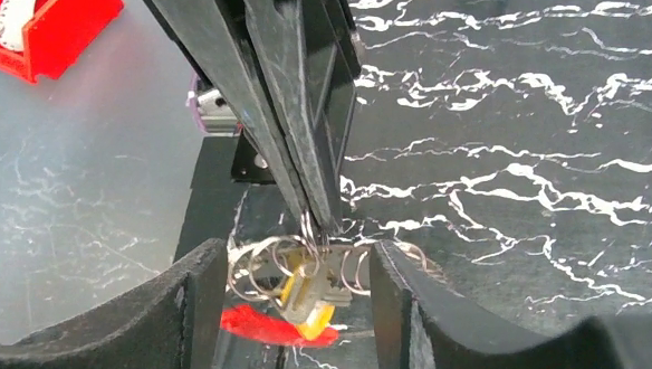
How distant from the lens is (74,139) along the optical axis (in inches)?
22.25

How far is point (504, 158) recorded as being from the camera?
0.443 metres

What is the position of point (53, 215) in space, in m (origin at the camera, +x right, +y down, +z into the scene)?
(-0.294, 0.033, 0.514)

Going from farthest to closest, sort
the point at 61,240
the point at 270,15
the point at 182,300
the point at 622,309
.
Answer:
the point at 61,240, the point at 622,309, the point at 270,15, the point at 182,300

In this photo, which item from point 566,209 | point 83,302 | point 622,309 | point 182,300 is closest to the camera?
point 182,300

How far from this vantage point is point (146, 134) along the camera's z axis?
21.45 inches

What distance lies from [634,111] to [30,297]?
1.967ft

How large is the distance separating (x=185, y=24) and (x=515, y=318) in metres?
0.325

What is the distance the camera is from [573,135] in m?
0.441

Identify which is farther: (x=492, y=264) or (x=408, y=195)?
(x=408, y=195)

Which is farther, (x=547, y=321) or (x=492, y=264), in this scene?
(x=492, y=264)

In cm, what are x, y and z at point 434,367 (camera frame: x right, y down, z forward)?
(1.5, 2.5, 6.6)

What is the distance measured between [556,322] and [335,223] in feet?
0.906

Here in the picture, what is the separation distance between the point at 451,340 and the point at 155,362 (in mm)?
48

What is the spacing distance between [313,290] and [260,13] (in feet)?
0.318

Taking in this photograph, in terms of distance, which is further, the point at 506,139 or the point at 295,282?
the point at 506,139

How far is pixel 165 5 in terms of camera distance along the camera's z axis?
0.523 feet

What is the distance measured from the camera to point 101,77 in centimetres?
61.0

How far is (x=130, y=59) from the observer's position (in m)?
0.617

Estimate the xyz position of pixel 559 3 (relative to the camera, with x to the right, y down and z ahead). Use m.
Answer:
(0.252, -0.194, 0.522)

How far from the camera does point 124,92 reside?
1.930ft

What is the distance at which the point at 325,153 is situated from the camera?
7.05 inches

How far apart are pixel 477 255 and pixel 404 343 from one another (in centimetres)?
33.7
